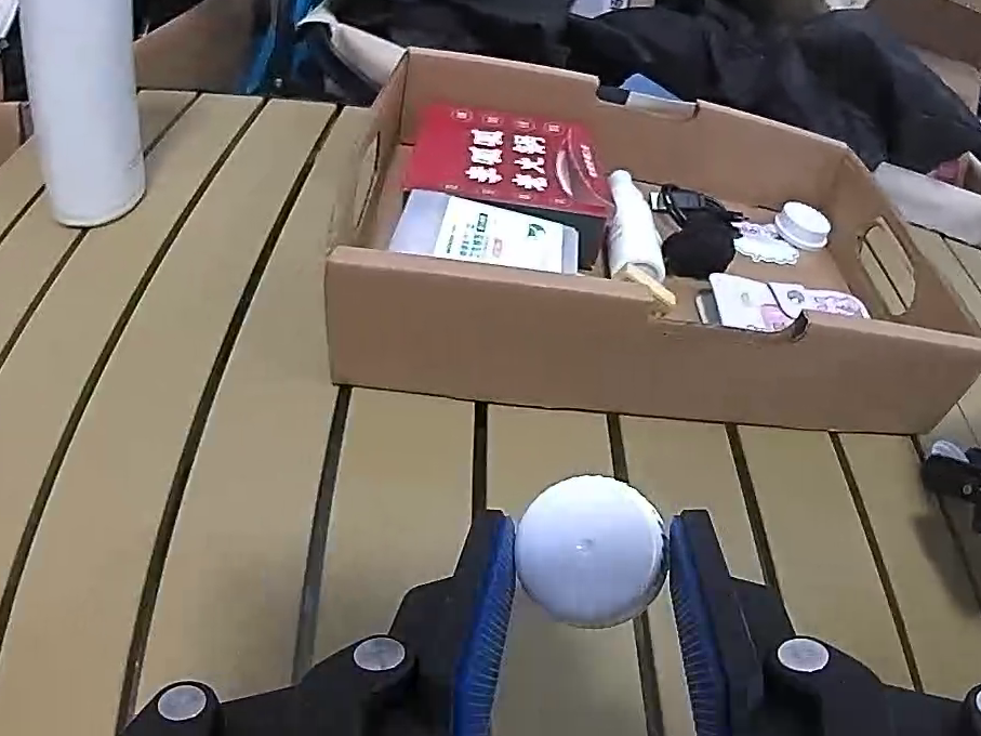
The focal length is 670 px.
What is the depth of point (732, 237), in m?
0.375
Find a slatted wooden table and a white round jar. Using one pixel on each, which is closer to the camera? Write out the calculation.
Slatted wooden table: at (160, 429), depth ≈ 22.1 cm
White round jar: at (590, 567), depth ≈ 10.8 cm
Depths: 10.8 < 22.1
Closer to the camera: white round jar
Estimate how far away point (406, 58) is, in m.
0.350
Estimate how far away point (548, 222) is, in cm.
30.3
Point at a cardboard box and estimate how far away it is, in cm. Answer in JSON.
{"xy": [646, 352], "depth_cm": 25.9}
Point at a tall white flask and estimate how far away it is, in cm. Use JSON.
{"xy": [79, 15], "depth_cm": 20.7}
